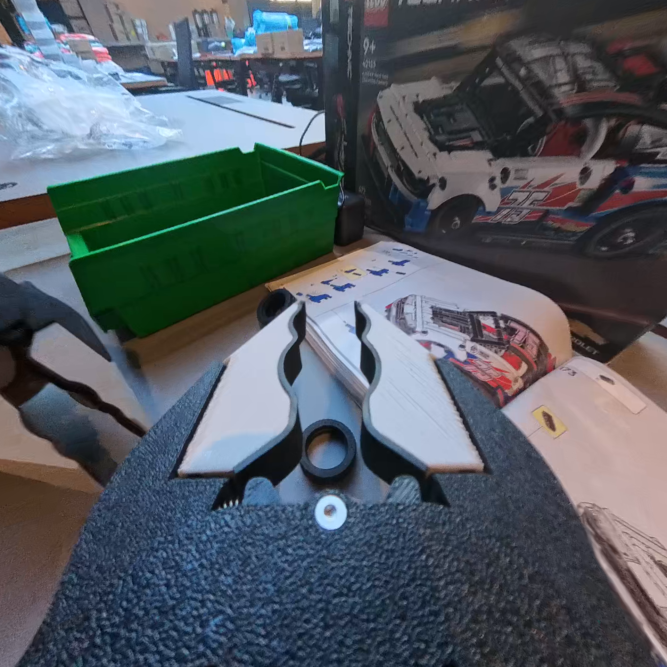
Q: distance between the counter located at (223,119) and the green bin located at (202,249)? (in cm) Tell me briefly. Roughly 72.4 cm in a straight line.
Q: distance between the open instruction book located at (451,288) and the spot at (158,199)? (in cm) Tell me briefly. Roughly 40.9 cm in a straight line.
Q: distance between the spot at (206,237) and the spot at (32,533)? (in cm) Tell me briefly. Roughly 24.9 cm in a straight line.
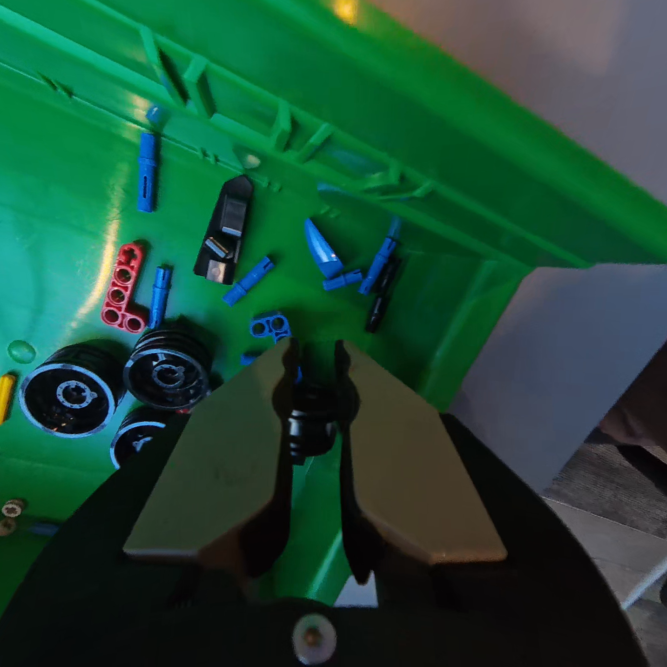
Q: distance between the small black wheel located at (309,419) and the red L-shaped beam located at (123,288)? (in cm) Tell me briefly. Roughly 8.3 cm in a straight line.
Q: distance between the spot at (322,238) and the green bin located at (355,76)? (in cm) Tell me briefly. Roughly 9.3 cm in a straight line.
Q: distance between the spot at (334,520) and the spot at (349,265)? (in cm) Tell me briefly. Roughly 10.5 cm in a straight line.
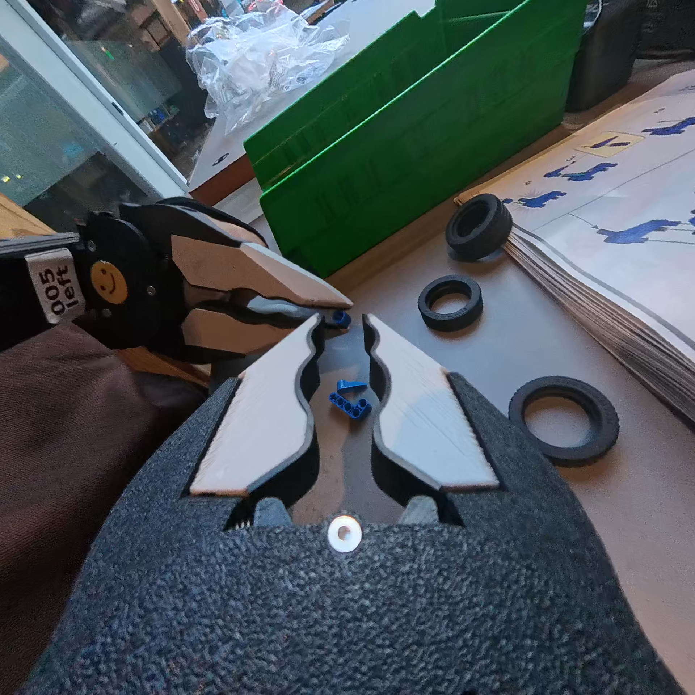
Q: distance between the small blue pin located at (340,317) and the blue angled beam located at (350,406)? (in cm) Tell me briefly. Roughly 7.3 cm in a straight line.
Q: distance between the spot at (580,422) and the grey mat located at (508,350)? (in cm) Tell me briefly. Roughly 5.3 cm in a straight line.
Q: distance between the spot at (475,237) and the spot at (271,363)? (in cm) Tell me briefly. Roughly 17.7 cm in a straight line.
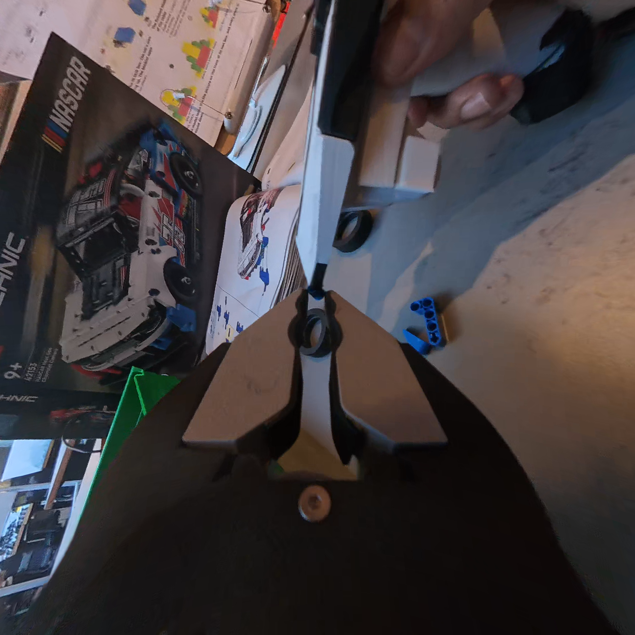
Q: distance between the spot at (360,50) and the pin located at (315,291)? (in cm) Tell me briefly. Roughly 9.2 cm in a straight line.
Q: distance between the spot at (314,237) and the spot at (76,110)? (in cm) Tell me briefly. Roughly 36.7 cm in a straight line.
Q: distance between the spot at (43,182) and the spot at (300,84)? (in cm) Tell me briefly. Roughly 39.2 cm in a straight line.
